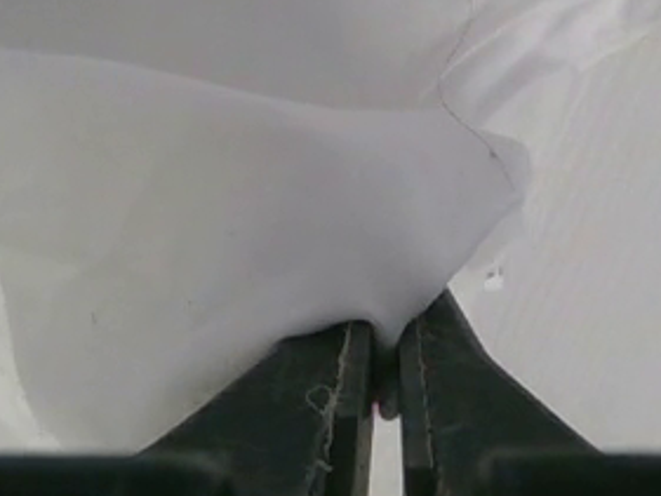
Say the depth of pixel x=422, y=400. about 0.094m
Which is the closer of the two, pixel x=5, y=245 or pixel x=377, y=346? pixel x=377, y=346
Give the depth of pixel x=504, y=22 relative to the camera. about 0.263m
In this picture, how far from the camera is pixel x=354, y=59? about 0.256m
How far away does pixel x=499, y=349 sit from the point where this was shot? about 0.320m
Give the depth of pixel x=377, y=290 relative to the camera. about 0.124m
